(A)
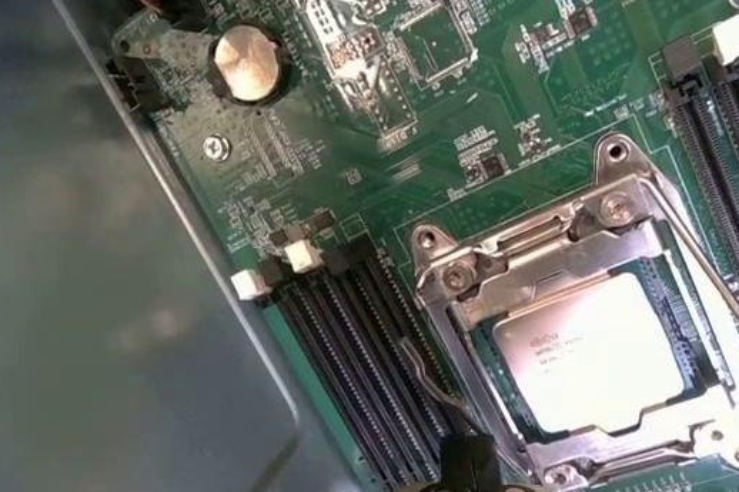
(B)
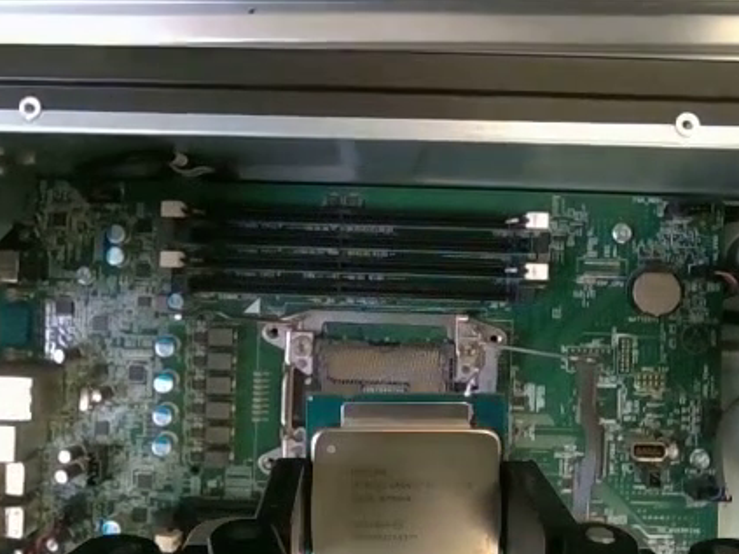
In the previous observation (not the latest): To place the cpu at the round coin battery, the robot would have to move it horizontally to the left in the image.
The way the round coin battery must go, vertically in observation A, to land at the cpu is down.
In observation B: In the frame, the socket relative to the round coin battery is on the left.
